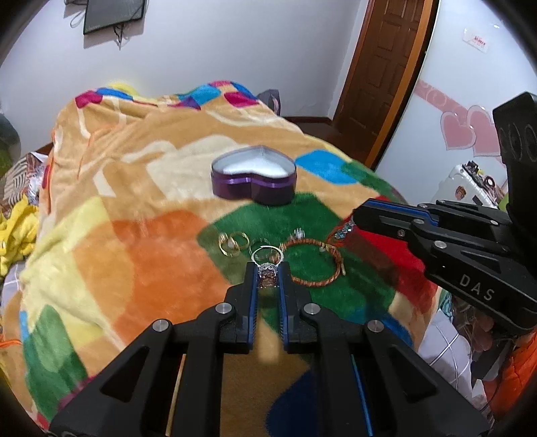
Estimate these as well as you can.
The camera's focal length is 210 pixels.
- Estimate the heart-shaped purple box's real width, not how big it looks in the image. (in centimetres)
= 10.2
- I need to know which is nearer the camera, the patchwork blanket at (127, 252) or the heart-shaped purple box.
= patchwork blanket
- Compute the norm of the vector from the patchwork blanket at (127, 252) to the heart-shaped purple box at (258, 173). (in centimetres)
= 15.2
